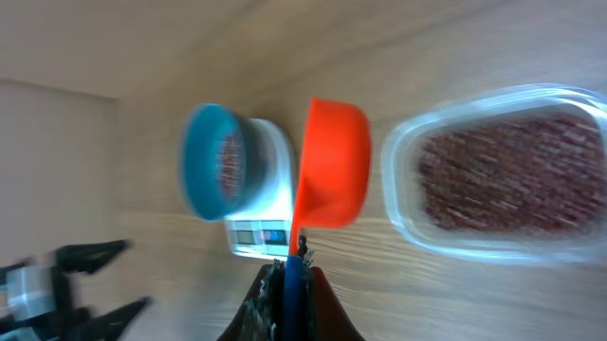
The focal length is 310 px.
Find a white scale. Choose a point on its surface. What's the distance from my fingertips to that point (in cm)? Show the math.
Where the fingertips would meet: pixel (300, 282), depth ≈ 9.5 cm
White scale: pixel (258, 226), depth ≈ 48.7 cm
Forward = object depth − fingertip depth = 48.7 − 9.5 = 39.2 cm
Right of the fingertips ≈ -6.7 cm
Down from the fingertips ≈ 5.6 cm
Total distance = √(forward² + right² + down²) = √(39.2² + (-6.7)² + 5.6²) = 40.2 cm
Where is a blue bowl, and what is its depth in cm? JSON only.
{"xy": [215, 123], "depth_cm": 48.7}
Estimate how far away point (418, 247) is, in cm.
33.3
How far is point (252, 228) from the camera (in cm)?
49.7
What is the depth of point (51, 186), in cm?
91.8
